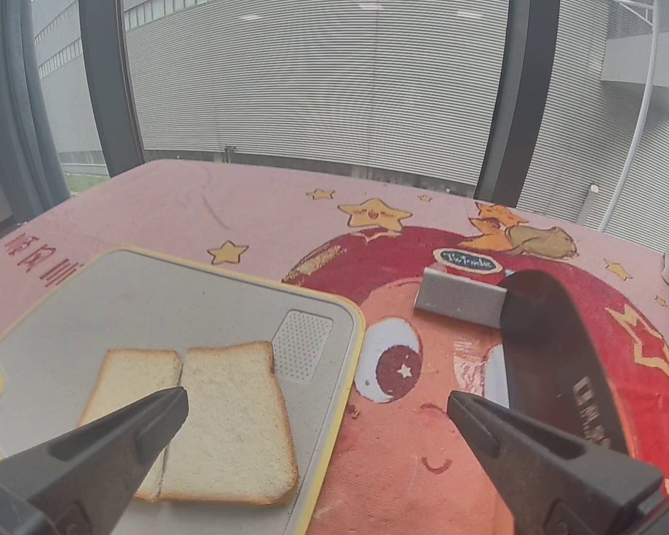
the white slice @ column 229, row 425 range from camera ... 4.3 inches
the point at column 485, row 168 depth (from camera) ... 27.0 inches
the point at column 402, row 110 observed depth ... 27.8 inches
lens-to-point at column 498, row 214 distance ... 13.4 inches
